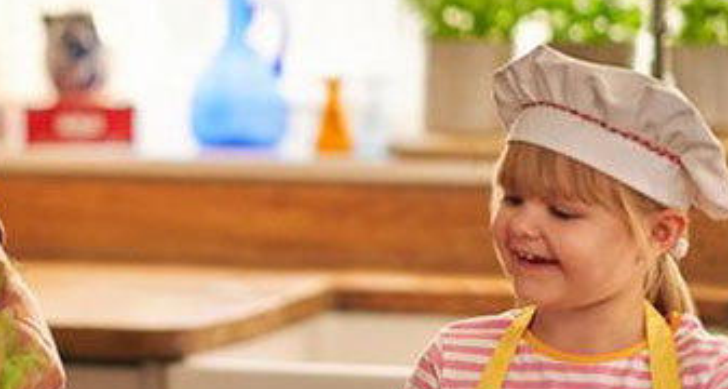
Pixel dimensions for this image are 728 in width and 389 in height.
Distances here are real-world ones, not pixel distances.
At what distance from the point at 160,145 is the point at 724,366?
2.19 meters

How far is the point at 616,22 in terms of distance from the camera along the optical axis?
411cm

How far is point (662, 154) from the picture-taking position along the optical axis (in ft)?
8.17

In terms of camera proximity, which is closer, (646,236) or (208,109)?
(646,236)

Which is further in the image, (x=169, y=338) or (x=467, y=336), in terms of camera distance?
(x=169, y=338)

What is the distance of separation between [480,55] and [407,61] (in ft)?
0.77

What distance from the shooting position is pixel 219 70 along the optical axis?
4343 millimetres

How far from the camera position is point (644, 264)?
2551 mm

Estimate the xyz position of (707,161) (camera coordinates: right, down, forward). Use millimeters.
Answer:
(321, -32, 2469)

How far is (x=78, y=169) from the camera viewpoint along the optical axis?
4321mm

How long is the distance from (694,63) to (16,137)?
1.24 m

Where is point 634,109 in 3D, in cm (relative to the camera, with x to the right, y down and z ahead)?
(25, -8, 247)

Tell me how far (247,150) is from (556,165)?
190 centimetres

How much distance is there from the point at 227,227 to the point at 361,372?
0.80 m

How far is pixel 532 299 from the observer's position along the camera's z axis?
251 centimetres

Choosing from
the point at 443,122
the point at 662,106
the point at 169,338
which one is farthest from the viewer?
the point at 443,122

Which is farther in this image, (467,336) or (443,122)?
(443,122)

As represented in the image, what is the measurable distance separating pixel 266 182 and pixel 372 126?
0.30m

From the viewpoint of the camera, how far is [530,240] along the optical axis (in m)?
2.51

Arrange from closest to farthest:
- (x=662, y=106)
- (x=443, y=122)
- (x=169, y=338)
(x=662, y=106), (x=169, y=338), (x=443, y=122)

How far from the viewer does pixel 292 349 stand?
391 centimetres

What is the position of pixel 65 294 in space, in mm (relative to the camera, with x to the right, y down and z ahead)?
(-443, 150, 3854)

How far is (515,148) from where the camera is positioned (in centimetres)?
254
